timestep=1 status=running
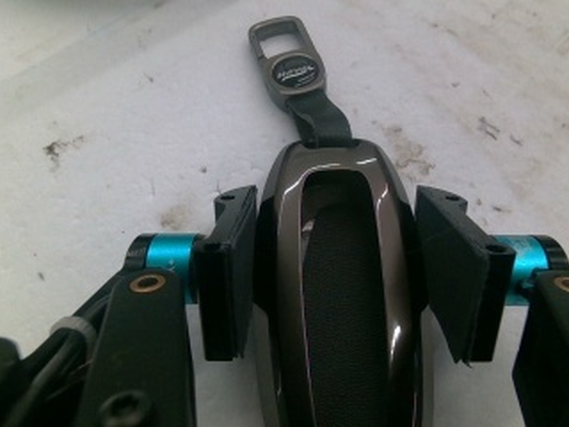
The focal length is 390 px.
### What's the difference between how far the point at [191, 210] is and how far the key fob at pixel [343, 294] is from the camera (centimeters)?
~2.9 centimeters

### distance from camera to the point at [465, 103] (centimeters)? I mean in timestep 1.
~13.3 centimeters

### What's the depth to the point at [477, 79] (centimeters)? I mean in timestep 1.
~13.7 centimeters

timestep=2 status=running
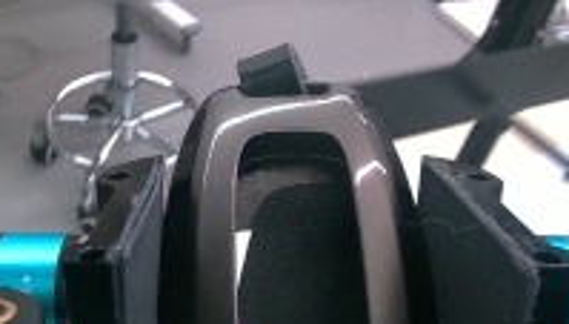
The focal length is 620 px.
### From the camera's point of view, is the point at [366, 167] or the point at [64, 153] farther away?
the point at [64, 153]

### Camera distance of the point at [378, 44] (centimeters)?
~189.1 centimeters

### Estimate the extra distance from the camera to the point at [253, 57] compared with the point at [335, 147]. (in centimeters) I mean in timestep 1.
~4.1 centimeters

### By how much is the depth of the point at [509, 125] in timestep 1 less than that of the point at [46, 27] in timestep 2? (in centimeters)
155.3 centimeters

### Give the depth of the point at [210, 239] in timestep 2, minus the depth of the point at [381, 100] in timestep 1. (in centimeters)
-4.3 centimeters

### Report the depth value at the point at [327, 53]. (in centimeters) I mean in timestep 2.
~180.7 centimeters

